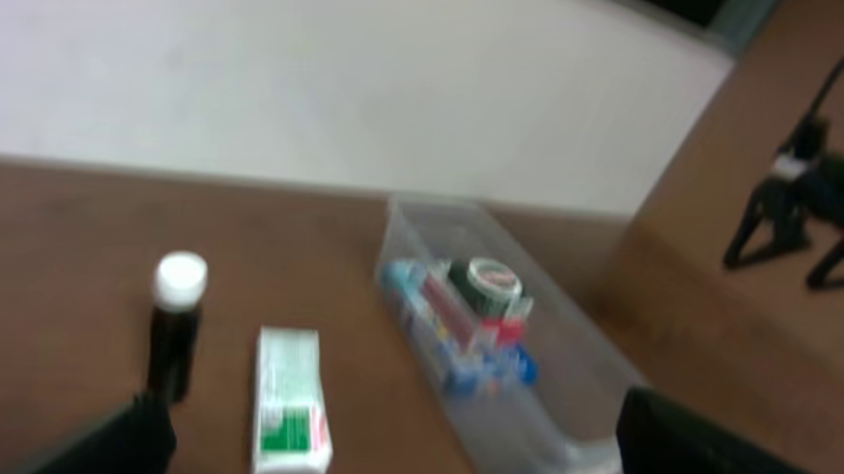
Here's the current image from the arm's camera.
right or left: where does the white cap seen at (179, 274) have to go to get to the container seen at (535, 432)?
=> right
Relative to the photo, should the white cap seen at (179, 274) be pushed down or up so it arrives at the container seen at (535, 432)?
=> down
